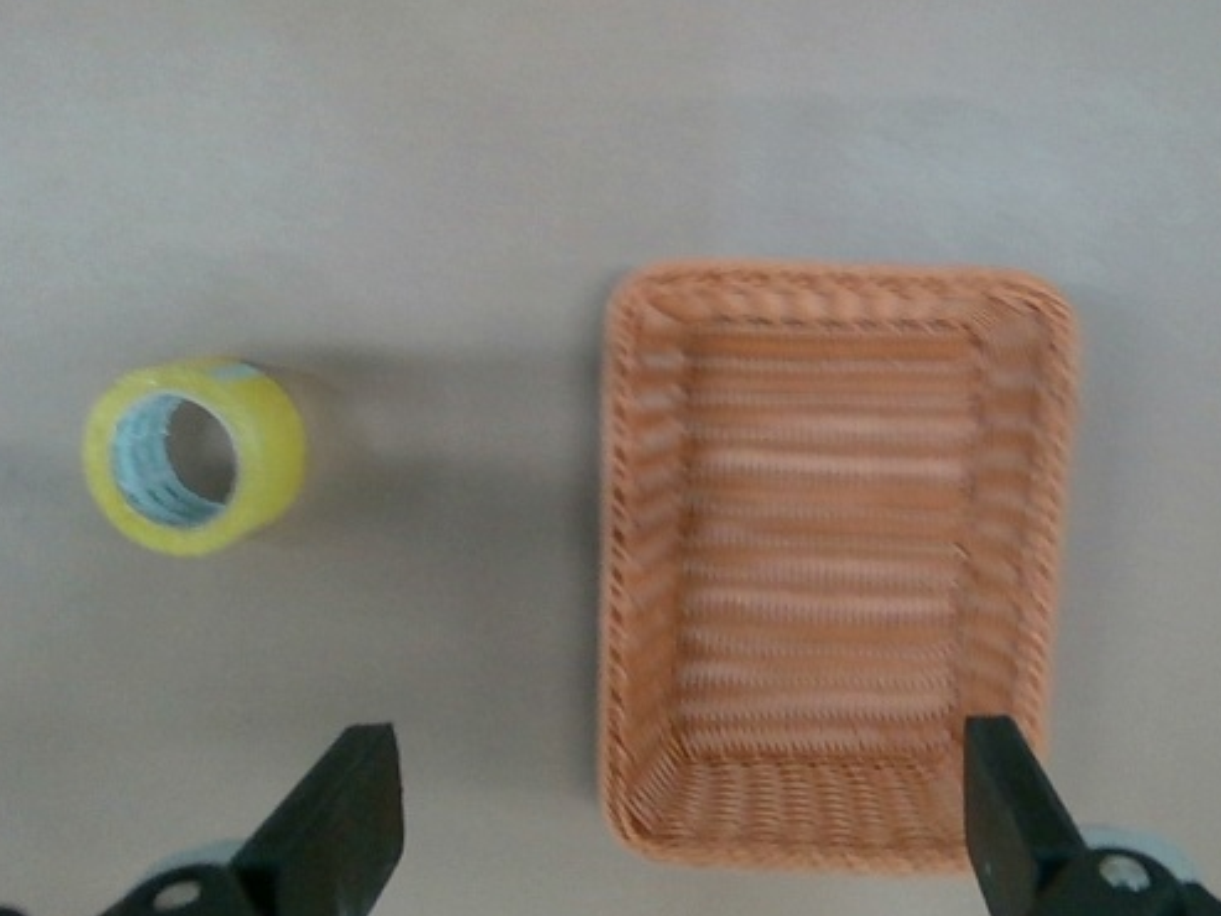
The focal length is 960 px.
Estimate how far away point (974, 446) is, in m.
0.559
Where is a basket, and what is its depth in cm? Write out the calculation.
Position in the image: (833, 560)
Endpoints: (827, 868), (842, 267)
Size in the image = sqrt((842 - 827)^2 + (868 - 267)^2) = 601 px
Actual size: about 34.1 cm
Distance = focal length * actual size / size in the image = 960 * 34.1 / 601 = 54.5 cm
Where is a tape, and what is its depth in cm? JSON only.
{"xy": [191, 454], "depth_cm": 59.1}
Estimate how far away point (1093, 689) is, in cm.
58.1
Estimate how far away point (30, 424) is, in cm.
59.5
